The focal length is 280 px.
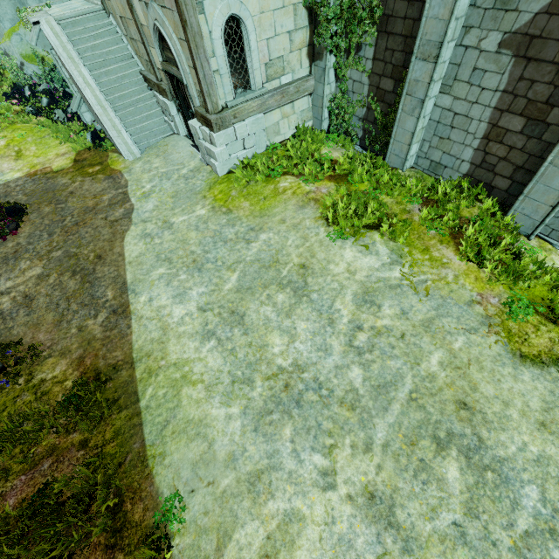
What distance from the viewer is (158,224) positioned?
8.74 meters

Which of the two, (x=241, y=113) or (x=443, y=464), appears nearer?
(x=443, y=464)

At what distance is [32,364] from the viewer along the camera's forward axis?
6281mm

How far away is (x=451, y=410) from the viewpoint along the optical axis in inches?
180

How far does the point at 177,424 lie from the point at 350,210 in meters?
6.35

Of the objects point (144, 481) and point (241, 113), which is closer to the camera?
point (144, 481)

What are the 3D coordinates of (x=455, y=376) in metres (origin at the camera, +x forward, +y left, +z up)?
(4.90, -3.08, -1.71)

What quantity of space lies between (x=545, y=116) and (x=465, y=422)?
634cm

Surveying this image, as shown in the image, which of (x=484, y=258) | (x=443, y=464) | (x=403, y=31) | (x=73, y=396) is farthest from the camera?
(x=403, y=31)

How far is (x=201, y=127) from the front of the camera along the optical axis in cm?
900

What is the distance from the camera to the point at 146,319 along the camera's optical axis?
6770mm

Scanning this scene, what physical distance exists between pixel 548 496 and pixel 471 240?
15.5 ft

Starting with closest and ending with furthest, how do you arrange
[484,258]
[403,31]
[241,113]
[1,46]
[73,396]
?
[73,396] → [484,258] → [403,31] → [241,113] → [1,46]

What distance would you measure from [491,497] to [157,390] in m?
5.73

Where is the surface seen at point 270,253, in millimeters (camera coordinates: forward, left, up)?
(7516, 247, 693)

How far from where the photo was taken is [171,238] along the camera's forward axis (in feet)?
27.1

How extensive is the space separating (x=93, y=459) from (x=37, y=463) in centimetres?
111

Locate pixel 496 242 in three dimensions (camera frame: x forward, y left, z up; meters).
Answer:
(6.27, -4.87, 0.83)

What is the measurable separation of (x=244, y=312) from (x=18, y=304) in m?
6.25

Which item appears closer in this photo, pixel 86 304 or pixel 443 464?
pixel 443 464

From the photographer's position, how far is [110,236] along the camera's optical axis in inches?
340

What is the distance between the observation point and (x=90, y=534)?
14.4 ft

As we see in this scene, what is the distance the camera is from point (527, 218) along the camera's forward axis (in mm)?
6504
